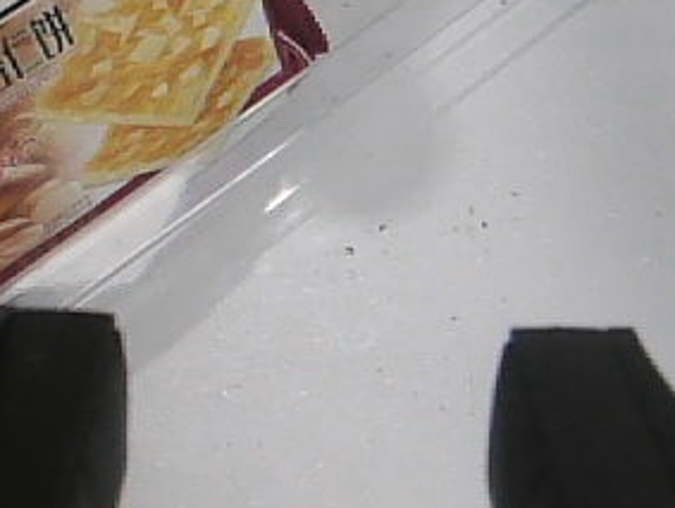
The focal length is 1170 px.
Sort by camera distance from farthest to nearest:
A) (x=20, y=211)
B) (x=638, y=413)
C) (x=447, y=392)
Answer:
1. (x=447, y=392)
2. (x=20, y=211)
3. (x=638, y=413)

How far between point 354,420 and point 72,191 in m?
0.099

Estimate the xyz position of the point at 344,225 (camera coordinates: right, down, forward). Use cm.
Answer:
(0.2, -0.9, 35.2)

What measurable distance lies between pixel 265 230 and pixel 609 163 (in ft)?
0.353

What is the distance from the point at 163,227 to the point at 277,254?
35mm

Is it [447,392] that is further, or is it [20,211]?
[447,392]

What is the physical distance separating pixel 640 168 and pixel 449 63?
0.069 metres

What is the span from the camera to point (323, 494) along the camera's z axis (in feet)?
1.045

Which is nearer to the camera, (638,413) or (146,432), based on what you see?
(638,413)

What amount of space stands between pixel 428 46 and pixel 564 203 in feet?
0.229

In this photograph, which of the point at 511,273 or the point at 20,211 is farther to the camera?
the point at 511,273

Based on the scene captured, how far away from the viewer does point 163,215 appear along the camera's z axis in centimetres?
35.1

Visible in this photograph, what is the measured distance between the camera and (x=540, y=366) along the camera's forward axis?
10.8 cm

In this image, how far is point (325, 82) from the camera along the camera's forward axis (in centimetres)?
37.3

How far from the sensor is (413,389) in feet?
1.084

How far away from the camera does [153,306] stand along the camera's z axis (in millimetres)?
341

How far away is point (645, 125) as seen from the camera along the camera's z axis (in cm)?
36.6

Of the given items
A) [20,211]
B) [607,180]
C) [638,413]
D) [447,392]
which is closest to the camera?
[638,413]

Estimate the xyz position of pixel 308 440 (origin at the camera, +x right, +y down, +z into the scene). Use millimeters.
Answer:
(-8, 50, 325)

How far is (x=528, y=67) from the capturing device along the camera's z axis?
37.5cm

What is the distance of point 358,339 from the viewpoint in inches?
13.24

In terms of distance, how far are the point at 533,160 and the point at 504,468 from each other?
257 millimetres

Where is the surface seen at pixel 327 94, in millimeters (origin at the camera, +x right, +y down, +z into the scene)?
(-3, -51, 371)
